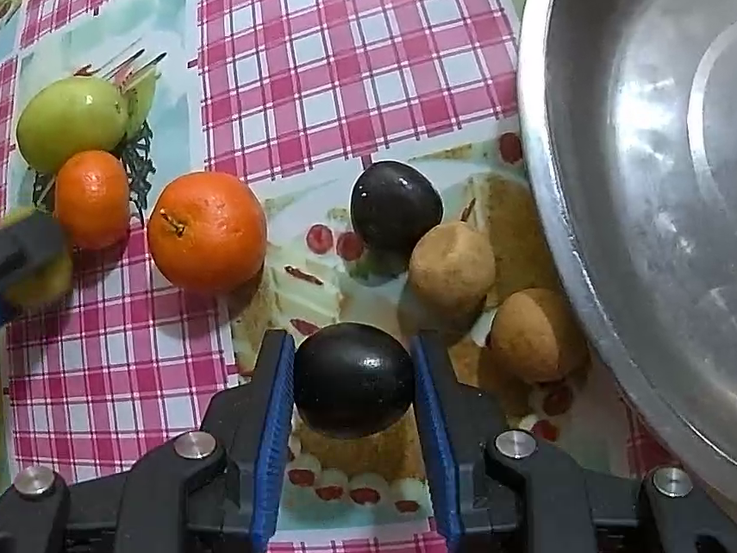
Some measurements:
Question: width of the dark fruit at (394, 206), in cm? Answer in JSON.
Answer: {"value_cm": 2.5}

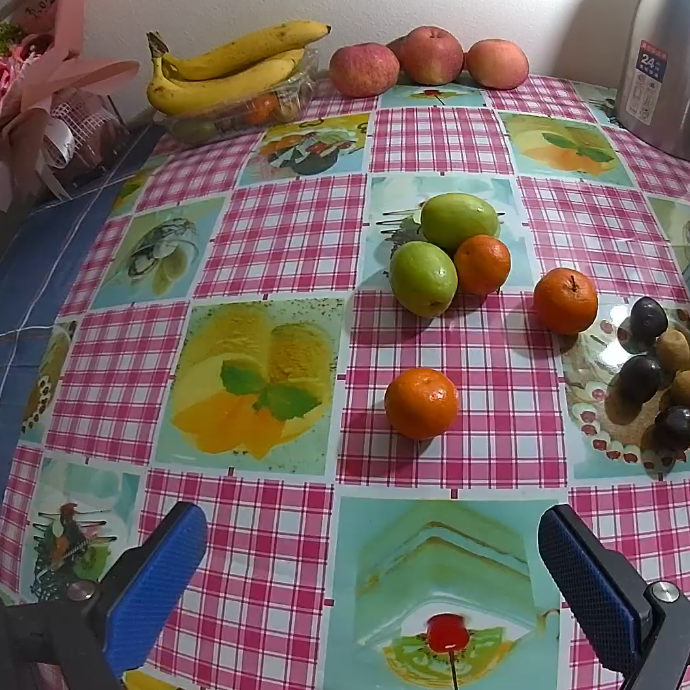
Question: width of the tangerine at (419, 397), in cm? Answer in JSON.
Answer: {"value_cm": 3.6}

